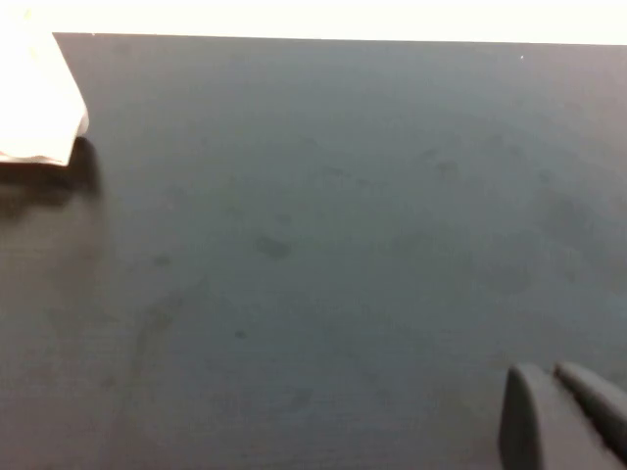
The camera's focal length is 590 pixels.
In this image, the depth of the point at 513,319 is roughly 0.301 metres.
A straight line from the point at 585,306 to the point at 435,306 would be 0.080 metres long.
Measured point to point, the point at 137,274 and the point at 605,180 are 0.307 metres apart.
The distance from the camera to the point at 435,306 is 0.303 metres.
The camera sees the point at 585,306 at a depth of 0.313 metres.
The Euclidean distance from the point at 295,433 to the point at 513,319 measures 0.129 metres.
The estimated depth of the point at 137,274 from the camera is 0.302 metres.
